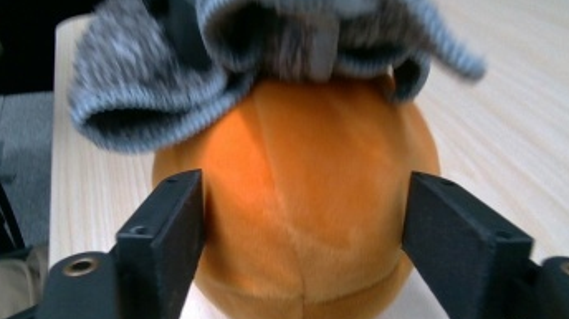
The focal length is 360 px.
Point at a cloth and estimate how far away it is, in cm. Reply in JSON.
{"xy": [310, 25], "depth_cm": 8.7}
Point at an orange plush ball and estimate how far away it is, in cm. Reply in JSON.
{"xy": [306, 157], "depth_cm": 10.3}
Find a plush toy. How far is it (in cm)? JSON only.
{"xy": [295, 123], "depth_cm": 10.5}
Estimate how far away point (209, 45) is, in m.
0.091
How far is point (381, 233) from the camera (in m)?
0.090
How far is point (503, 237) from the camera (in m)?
0.066
